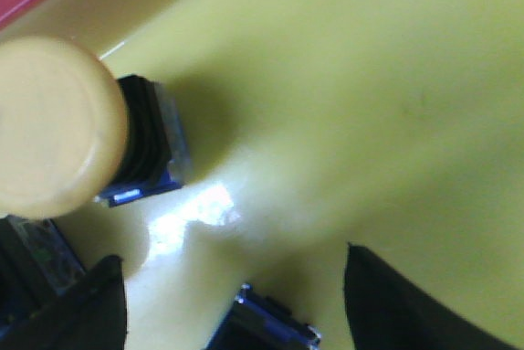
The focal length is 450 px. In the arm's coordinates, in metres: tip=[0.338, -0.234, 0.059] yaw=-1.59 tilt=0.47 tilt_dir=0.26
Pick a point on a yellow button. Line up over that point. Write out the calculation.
Yellow button: pixel (39, 119)
Where the gripper would land: (258, 263)
Error right in the picture ~ -0.037 m
Error up in the picture ~ 0.040 m
Picture right, in the arm's axes = (cos(yaw), sin(yaw)) = (cos(-1.59), sin(-1.59)) = (-0.019, -1.000)
Picture up, in the arm's axes = (-sin(yaw), cos(yaw)) = (1.000, -0.019)
Move = error right * picture right + error up * picture up = -0.037 * (-0.019, -1.000) + 0.040 * (1.000, -0.019) = (0.041, 0.036) m
New position = tip + move = (0.338, -0.234) + (0.041, 0.036) = (0.379, -0.198) m
Length of the move = sqrt(0.041**2 + 0.036**2) = 0.055 m
Lined up before moving (within 0.02 m)? 0.055 >= 0.02, so no
